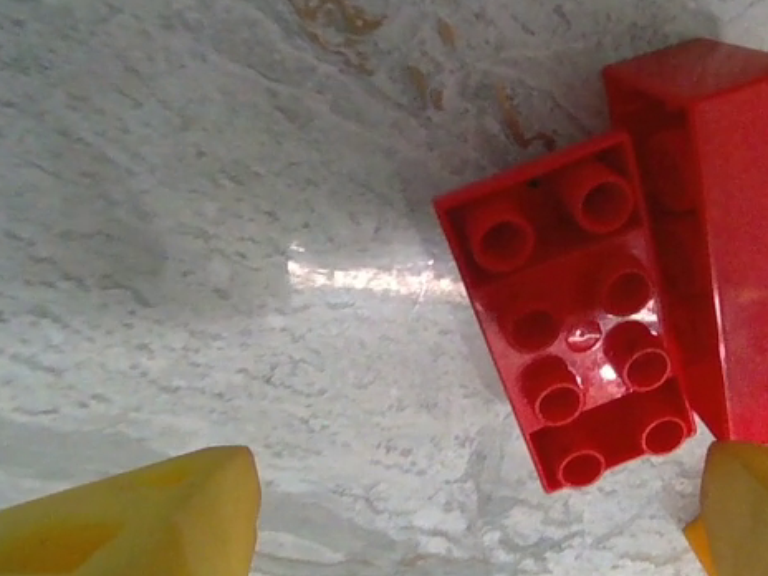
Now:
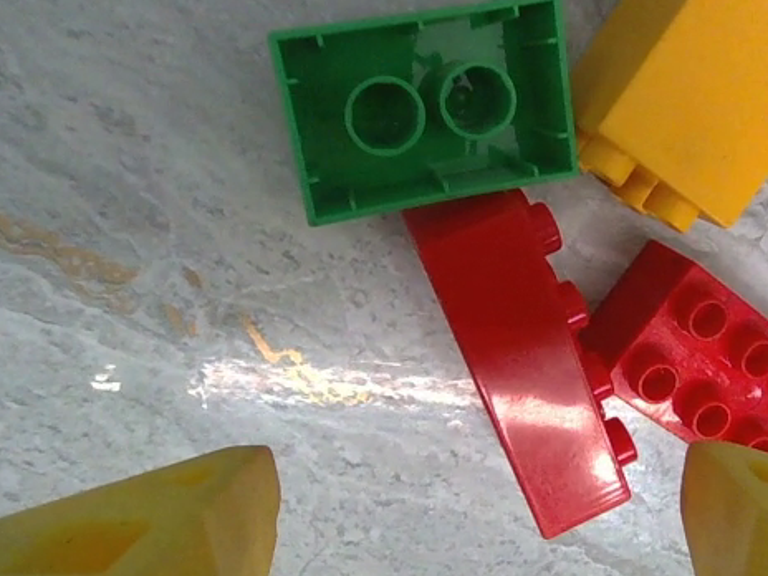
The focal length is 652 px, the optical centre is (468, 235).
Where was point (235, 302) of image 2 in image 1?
[492, 68]
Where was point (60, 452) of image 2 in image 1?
[277, 245]
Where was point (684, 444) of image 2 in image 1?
out of view
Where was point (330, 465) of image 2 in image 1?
hidden
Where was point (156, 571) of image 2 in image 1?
on the gripper
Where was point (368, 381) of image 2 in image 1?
hidden
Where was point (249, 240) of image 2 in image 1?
out of view
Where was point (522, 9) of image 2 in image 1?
out of view
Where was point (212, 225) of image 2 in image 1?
out of view
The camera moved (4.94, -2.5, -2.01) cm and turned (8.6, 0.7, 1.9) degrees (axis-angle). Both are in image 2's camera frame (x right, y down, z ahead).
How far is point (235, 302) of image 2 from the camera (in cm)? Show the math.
Match in image 1: (492, 68)
Lens distortion: small
With the camera's turn undone = (492, 68) rotated by (-8.6, -0.7, -1.9) degrees = (480, 169)
Parallax in x = 480 − 235 = 245 px
Pixels from centre = 480 − 468 = 12 px
Depth = (focal length × move right − pixels from centre × move ahead) / parallax = (652 × 4.94 − 12 × (-2.01)) / 245 = (3220.88 − (-24.12)) / 245 = 3245 / 245 = 13.2 cm
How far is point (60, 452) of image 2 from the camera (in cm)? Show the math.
Match in image 1: (277, 245)
Lens distortion: small
With the camera's turn undone = (277, 245) rotated by (-8.6, -0.7, -1.9) degrees = (268, 351)
Parallax in x = 268 − 60 = 208 px
Pixels from centre = 268 − 468 = -200 px
Depth = (focal length × move right − pixels from centre × move ahead) / parallax = (652 × 4.94 − (-200) × (-2.01)) / 208 = (3220.88 − 402) / 208 = 2818.88 / 208 = 13.6 cm
